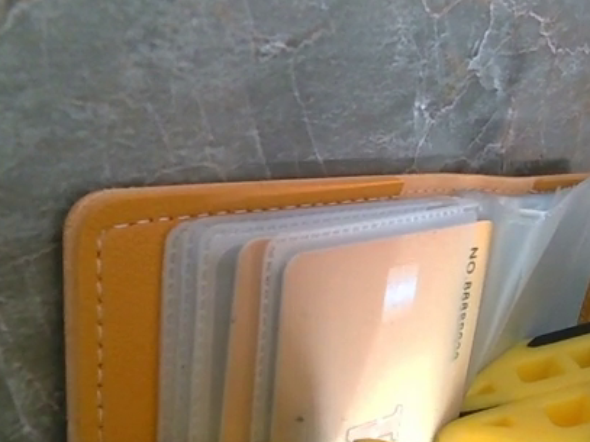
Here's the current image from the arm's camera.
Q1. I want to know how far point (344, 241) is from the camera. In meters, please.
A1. ~0.087 m.

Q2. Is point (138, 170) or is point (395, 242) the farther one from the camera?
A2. Point (395, 242).

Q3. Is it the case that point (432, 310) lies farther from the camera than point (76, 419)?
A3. Yes.

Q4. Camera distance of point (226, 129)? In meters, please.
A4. ~0.079 m.

